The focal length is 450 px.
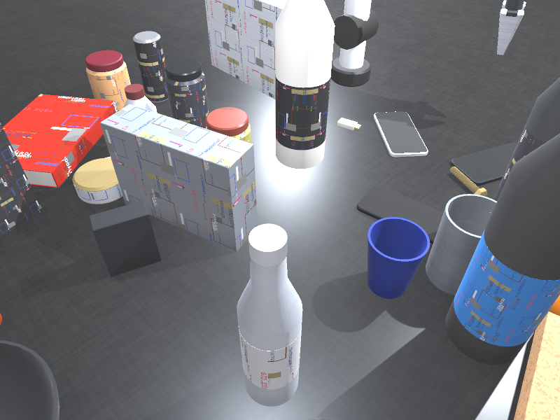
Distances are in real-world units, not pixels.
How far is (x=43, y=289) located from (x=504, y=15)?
804 millimetres

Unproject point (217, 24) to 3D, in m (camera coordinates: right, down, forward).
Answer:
(-0.139, -0.409, 0.992)

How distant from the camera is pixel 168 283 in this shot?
601 mm

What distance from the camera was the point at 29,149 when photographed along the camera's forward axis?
30.38 inches

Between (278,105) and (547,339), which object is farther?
(278,105)

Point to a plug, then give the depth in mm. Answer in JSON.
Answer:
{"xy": [348, 124], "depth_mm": 874}

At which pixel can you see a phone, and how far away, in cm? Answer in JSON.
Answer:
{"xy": [486, 164], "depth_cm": 78.3}

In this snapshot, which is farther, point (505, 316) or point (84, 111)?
point (84, 111)

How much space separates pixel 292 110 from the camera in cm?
71.0

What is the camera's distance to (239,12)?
0.916m

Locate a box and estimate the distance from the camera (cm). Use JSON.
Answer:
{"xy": [185, 173], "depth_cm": 58.9}

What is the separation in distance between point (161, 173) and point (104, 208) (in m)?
0.156

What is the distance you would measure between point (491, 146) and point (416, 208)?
255 millimetres

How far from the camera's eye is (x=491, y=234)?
43.2cm

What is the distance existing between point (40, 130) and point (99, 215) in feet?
1.175

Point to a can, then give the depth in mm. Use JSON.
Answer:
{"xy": [151, 65], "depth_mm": 893}

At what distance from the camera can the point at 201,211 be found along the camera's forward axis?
2.048 ft

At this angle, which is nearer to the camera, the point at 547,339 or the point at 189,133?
the point at 547,339

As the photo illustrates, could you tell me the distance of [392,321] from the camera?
1.832ft

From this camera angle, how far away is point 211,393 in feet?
1.611

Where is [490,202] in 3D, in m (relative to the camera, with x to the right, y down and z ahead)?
(0.264, -0.009, 0.563)
